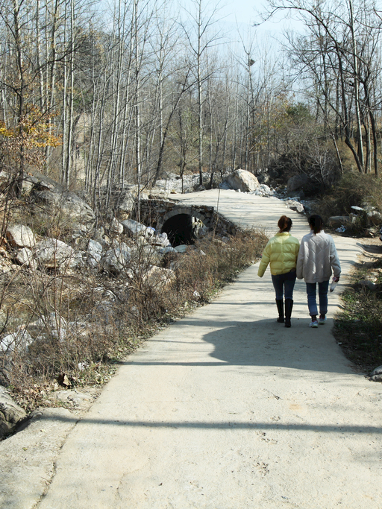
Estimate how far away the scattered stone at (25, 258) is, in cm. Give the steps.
Edges: (13, 259), (35, 259)
True size ~ 25.5 cm
Apparent size = 35 - 13 = 22 px
Focal length ~ 460 px
Depth = focal length * true size / apparent size = 460 * 25.5 / 22 = 533.2 cm
